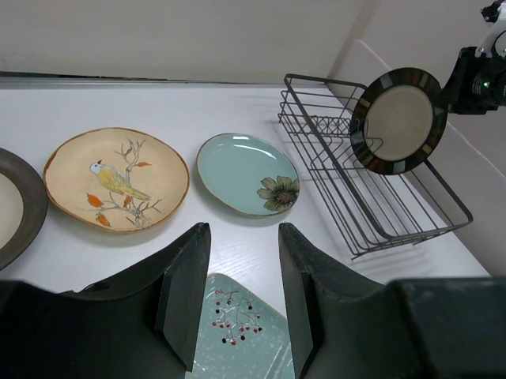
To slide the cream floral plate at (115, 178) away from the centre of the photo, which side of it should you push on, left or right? Right.
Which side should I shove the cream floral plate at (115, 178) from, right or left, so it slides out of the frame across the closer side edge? Right.
